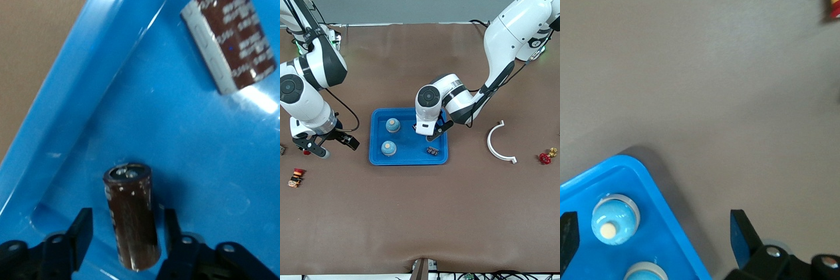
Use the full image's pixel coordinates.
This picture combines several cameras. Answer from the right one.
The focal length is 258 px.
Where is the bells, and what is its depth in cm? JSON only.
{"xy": [615, 220], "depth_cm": 32.3}
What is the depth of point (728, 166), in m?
0.344
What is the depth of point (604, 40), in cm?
33.7
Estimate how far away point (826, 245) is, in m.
0.347
